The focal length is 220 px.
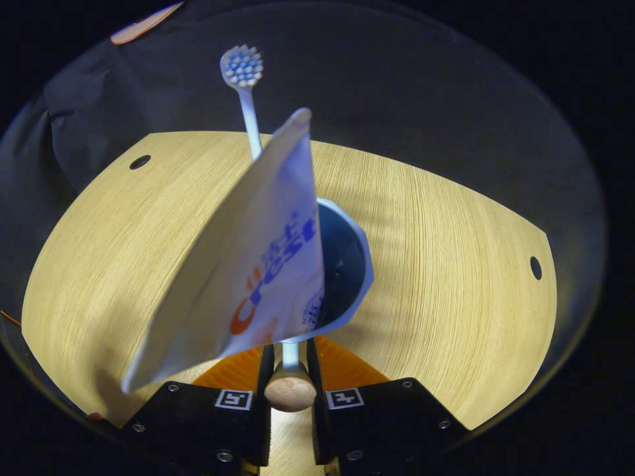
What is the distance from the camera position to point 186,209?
9.44 inches

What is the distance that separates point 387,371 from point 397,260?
0.136 meters

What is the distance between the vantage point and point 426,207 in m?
0.286

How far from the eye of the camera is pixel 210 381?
6.8 centimetres

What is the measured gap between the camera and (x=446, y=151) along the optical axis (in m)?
0.261

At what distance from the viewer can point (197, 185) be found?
26.7 cm

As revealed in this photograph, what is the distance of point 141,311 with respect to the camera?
0.158 m

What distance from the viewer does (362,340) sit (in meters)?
0.178

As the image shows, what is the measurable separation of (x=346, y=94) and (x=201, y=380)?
0.354 meters

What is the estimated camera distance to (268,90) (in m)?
0.238

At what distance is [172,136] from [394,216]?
508 millimetres

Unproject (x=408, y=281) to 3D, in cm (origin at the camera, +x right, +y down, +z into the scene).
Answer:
(10.2, 5.3, 21.5)

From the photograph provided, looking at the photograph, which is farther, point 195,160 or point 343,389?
point 195,160

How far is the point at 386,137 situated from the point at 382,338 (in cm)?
30.5

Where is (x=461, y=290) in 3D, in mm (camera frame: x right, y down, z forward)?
(183, 70, 213)

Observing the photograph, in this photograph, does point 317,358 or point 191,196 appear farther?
point 191,196

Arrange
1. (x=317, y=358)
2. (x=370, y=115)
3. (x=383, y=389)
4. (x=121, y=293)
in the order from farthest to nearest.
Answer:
1. (x=370, y=115)
2. (x=121, y=293)
3. (x=317, y=358)
4. (x=383, y=389)
